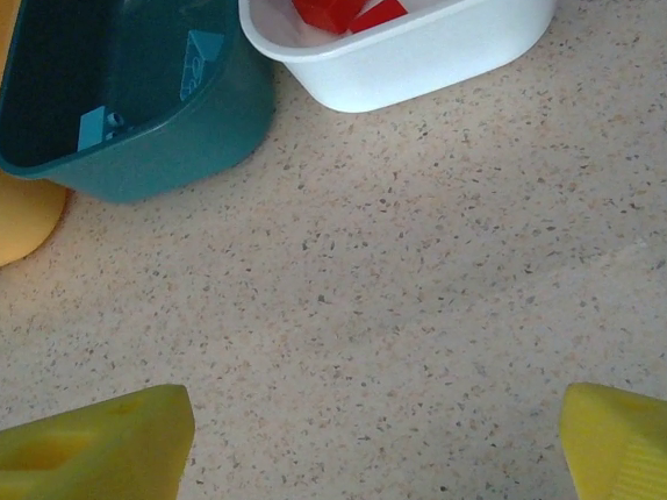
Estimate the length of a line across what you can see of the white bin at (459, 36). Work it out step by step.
Actual span ~ 14.5 cm
Edge pixels: (245, 33), (542, 33)
Span in the image = 542 - 245 = 297 px
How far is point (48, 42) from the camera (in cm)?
31.1
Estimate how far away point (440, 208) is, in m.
0.225
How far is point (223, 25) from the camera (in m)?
0.327
